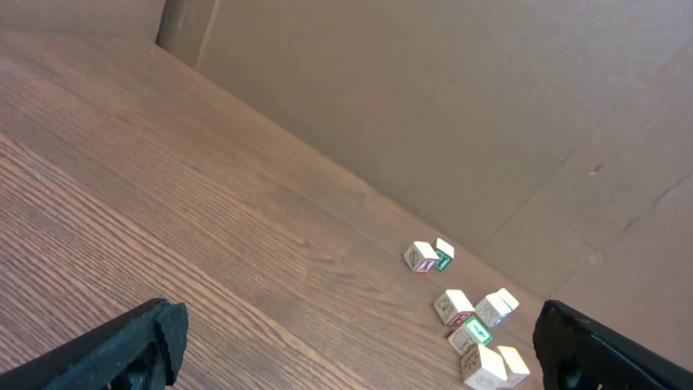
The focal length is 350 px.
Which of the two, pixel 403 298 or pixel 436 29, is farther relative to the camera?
pixel 436 29

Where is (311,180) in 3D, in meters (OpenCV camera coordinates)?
(-0.056, -0.024, 0.541)

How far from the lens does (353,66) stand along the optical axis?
0.601 m

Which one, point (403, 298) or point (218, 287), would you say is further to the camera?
point (403, 298)

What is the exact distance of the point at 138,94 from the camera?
483 mm

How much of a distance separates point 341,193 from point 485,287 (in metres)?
0.269

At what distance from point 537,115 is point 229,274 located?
0.492 meters

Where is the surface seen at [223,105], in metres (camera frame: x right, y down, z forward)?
(-0.209, -0.152, 0.592)

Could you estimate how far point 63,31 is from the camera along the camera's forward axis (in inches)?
20.39

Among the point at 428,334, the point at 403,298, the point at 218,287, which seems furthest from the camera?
the point at 403,298

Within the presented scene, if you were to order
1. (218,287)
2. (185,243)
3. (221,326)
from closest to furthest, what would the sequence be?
(221,326)
(218,287)
(185,243)

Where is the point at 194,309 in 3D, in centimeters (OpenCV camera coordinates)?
(-11.9, 8.8, 27.1)

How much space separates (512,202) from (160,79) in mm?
607

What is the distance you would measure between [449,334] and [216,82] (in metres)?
0.614

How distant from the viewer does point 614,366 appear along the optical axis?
66mm

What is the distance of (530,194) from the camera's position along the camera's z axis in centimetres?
57.4

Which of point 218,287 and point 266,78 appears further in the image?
point 266,78

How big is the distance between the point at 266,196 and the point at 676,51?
22.36 inches

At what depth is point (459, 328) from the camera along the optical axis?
391 mm

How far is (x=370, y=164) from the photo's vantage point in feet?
2.116

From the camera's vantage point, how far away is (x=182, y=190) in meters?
0.373

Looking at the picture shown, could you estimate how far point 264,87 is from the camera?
666 millimetres

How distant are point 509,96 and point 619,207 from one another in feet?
0.798
